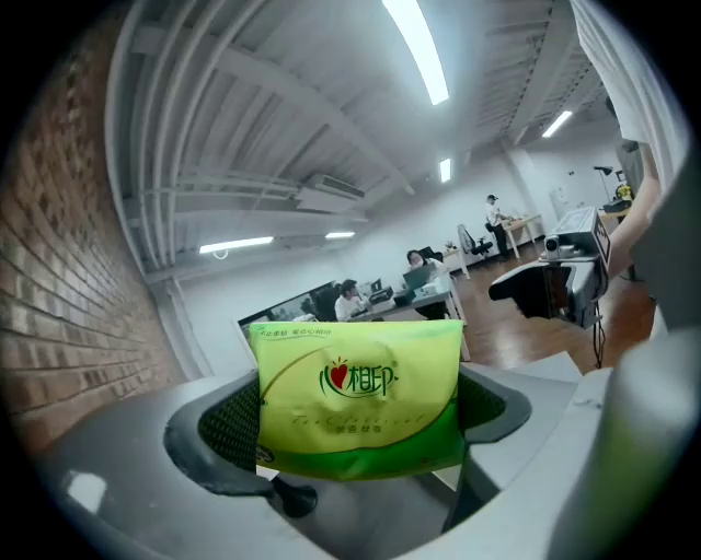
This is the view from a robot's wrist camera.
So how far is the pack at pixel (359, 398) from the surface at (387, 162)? It comes to 315.2 cm.
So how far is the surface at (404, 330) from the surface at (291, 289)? It comes to 455.2 cm.
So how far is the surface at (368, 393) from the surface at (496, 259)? It comes to 508.6 cm.
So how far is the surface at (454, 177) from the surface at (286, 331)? It comes to 493.5 cm.
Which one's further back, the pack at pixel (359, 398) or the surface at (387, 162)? That's the surface at (387, 162).
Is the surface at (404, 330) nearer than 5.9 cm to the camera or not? No
